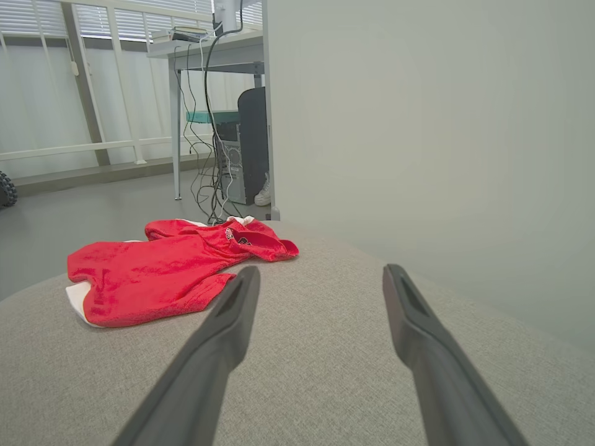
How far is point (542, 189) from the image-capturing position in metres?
0.487

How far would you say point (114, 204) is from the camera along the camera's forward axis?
1.935 m

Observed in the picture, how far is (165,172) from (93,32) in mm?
952

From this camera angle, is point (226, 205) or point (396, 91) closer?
point (396, 91)

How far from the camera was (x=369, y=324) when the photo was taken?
12.37 inches

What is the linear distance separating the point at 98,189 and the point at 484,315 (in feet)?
8.042

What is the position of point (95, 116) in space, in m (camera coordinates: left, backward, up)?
(1.295, -2.033, 0.688)

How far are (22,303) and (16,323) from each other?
4.4 cm

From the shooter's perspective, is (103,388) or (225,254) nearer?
(103,388)

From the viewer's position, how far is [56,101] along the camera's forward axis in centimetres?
192.6

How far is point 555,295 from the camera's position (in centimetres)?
50.5

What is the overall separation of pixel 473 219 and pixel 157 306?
56.0cm

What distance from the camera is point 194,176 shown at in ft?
7.607

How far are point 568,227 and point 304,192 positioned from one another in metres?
0.641

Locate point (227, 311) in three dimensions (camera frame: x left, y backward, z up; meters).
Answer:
(0.019, -0.087, -0.025)

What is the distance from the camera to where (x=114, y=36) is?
6.373 feet

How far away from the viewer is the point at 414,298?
0.088 m

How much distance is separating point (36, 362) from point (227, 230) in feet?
0.803

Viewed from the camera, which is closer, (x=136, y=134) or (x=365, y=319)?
(x=365, y=319)

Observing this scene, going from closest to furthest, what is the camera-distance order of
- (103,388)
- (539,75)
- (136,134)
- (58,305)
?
1. (103,388)
2. (58,305)
3. (539,75)
4. (136,134)

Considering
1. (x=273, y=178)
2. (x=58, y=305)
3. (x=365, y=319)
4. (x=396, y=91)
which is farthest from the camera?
(x=273, y=178)

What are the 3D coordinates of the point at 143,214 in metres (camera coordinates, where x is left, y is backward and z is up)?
(0.850, -1.759, 0.046)

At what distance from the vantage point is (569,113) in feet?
1.428
